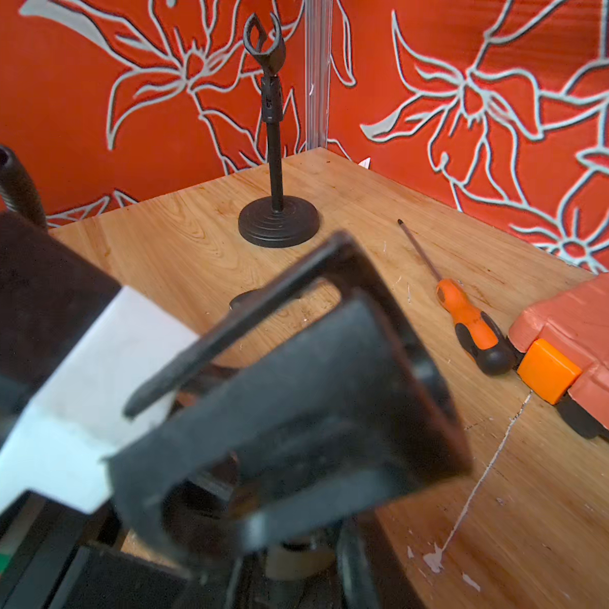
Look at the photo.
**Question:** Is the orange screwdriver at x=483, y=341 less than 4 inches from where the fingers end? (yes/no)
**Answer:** No

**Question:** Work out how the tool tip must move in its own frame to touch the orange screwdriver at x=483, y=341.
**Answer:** 6.1 inches to the right, then 2.8 inches down, then 7.1 inches forward

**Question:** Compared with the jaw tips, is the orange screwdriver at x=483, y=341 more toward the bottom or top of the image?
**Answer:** Top

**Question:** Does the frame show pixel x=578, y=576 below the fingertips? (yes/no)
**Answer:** Yes

